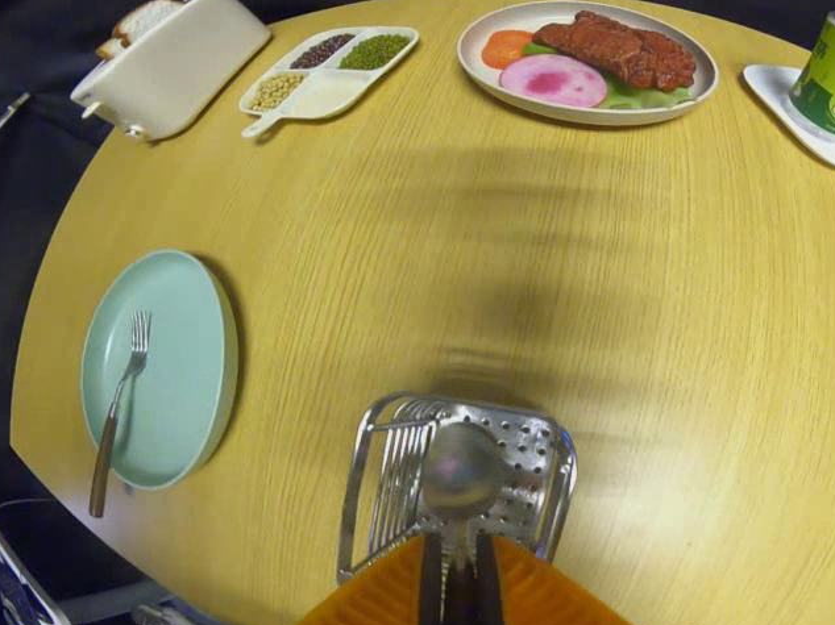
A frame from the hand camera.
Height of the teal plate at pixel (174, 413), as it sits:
2.7 cm.
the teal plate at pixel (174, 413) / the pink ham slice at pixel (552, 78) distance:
41.0 cm.
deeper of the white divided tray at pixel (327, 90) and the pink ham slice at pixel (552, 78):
The white divided tray.
